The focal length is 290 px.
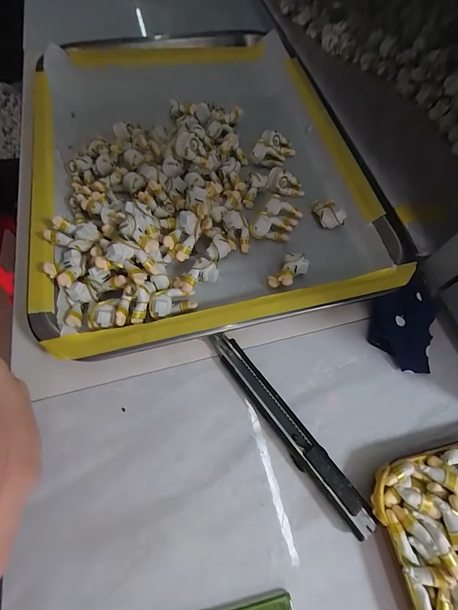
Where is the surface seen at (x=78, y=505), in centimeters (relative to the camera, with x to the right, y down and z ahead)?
(-7.9, 10.6, 15.4)

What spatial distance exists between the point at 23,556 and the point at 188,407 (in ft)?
0.340

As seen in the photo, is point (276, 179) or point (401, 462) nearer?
point (401, 462)

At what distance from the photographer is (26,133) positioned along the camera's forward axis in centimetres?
26.5

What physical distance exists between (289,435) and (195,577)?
8.2cm

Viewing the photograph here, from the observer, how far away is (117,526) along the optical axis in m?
0.151

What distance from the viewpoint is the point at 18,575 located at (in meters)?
0.141

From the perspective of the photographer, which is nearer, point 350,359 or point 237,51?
point 350,359

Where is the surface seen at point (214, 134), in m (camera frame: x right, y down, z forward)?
(-0.013, -0.153, 0.262)

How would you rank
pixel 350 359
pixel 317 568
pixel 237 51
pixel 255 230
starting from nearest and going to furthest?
pixel 317 568 → pixel 350 359 → pixel 255 230 → pixel 237 51

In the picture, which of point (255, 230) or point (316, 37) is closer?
point (255, 230)

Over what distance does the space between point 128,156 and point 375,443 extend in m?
0.274

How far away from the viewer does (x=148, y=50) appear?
301mm

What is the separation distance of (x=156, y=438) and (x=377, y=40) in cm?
42.8

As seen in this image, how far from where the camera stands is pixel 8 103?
66.8 cm

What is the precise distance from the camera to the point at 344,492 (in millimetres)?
152

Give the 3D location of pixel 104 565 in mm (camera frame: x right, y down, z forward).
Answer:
(-61, 129, 145)

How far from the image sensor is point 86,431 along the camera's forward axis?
16.9 centimetres

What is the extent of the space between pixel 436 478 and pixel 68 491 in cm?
19.6

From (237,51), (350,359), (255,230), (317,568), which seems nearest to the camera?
(317,568)

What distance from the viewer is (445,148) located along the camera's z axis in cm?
26.7

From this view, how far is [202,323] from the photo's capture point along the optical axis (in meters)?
0.179

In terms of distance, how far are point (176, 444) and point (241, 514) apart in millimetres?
50
